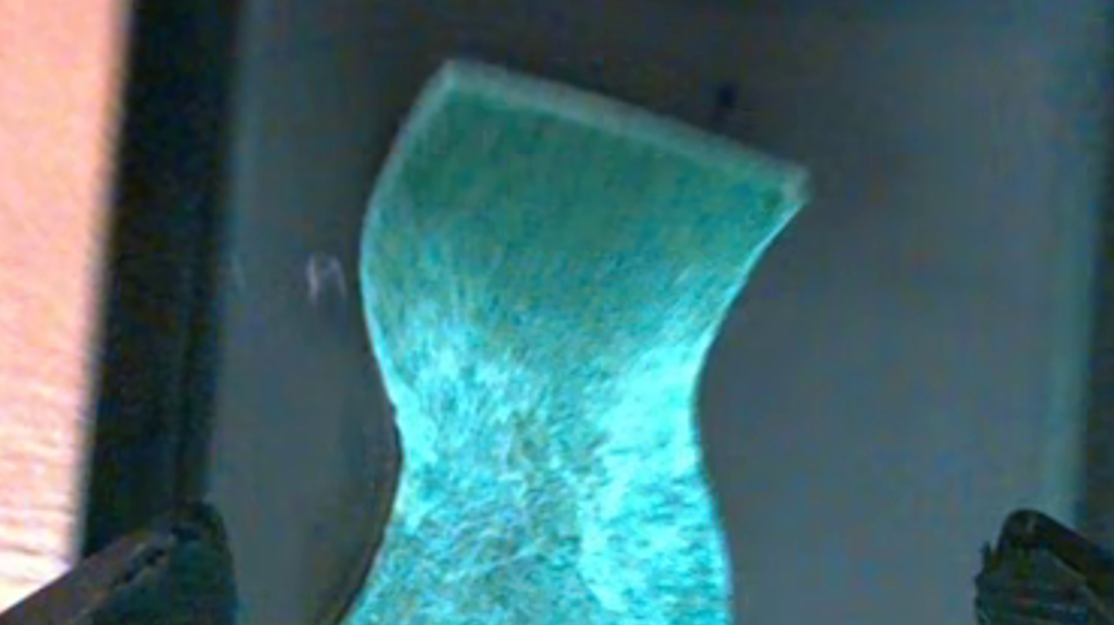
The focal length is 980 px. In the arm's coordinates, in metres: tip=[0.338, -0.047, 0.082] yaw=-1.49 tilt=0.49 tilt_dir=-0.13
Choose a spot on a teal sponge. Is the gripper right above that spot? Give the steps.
Teal sponge: at (541, 412)
Going straight down, the gripper lands at: (559, 428)
Error right in the image ≈ -0.003 m
Error up in the image ≈ 0.003 m
Image right, in the arm's axes = (cos(yaw), sin(yaw)) = (cos(-1.49), sin(-1.49)) = (0.081, -0.997)
Image up, in the arm's axes = (-sin(yaw), cos(yaw)) = (0.997, 0.081)
Move = error right · image right + error up · image up = -0.003 · (0.081, -0.997) + 0.003 · (0.997, 0.081) = (0.003, 0.003) m
Goal = tip + move = (0.338, -0.047) + (0.003, 0.003) = (0.341, -0.044) m
Distance to move = √(0.003² + 0.003²) = 0.004 m
Lined up (within 0.02 m)? 0.004 < 0.02, so yes
